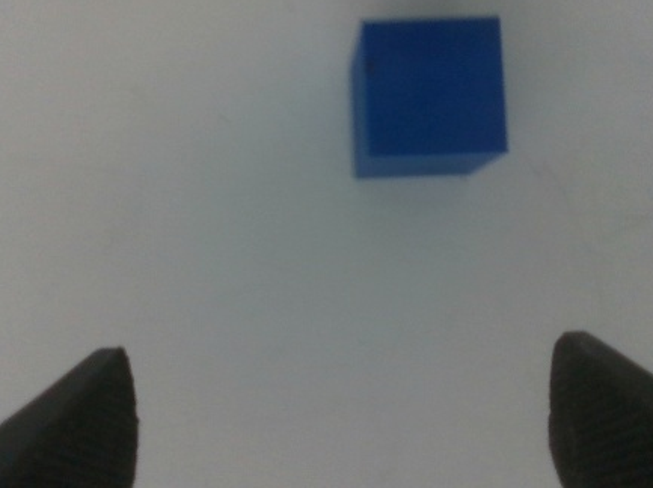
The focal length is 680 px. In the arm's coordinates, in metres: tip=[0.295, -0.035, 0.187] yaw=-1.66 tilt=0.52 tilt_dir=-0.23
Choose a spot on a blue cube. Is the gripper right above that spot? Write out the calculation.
Blue cube: pixel (427, 64)
Spot straight below the gripper: (308, 351)
Gap right in the image ≈ 0.043 m
Gap up in the image ≈ 0.102 m
Image right, in the arm's axes = (cos(yaw), sin(yaw)) = (cos(-1.66), sin(-1.66)) = (-0.089, -0.996)
Image up, in the arm's axes = (-sin(yaw), cos(yaw)) = (0.996, -0.089)
Move = gap right × image right + gap up × image up = 0.043 × (-0.089, -0.996) + 0.102 × (0.996, -0.089) = (0.098, -0.052) m
Goal = tip + move = (0.295, -0.035) + (0.098, -0.052) = (0.393, -0.087) m
Distance to move = √(0.098² + (-0.052)²) = 0.111 m
Lined up (within 0.02 m)? 0.111 ≥ 0.02, so no
